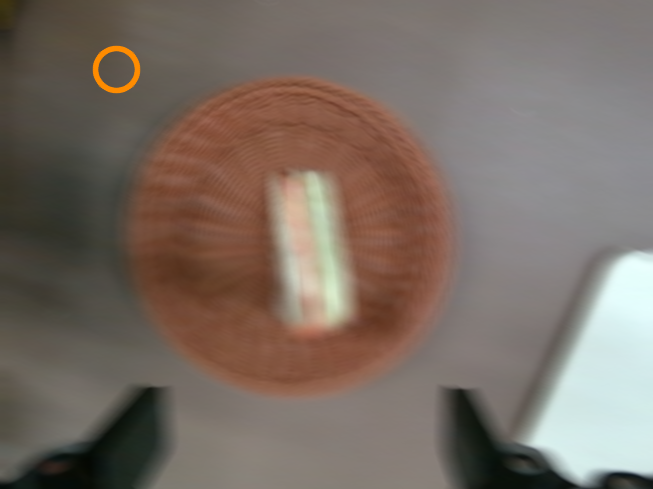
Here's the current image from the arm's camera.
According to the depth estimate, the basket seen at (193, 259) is 48.2 centimetres from the camera.
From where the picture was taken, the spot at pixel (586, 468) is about 51.8 centimetres away.
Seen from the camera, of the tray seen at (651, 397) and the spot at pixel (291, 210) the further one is the tray seen at (651, 397).
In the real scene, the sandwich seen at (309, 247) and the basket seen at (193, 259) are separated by 14.4 centimetres, point to point.
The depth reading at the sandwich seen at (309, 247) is 40.1 centimetres.
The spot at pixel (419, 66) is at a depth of 45.1 centimetres.
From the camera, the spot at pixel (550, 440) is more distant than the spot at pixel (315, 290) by 13.4 centimetres.
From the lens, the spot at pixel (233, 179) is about 46.4 centimetres away.
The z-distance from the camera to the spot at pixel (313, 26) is 44.7 centimetres.
